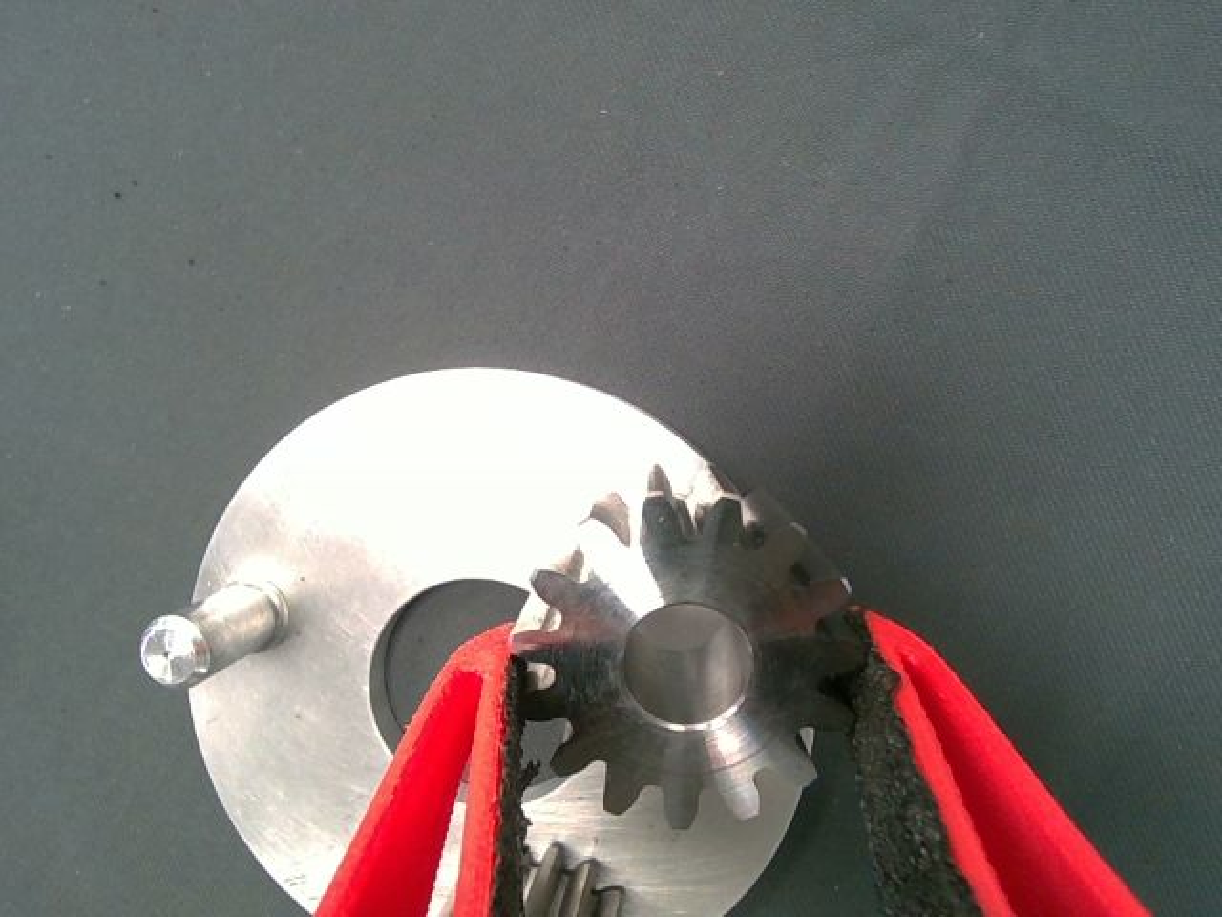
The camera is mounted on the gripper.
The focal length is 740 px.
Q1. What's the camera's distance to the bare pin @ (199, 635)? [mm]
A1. 136 millimeters

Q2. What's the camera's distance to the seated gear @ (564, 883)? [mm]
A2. 151 millimeters

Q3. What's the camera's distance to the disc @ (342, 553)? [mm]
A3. 155 millimeters

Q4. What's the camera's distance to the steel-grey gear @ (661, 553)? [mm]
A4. 85 millimeters

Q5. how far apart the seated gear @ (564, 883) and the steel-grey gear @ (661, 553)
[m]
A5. 0.102 meters

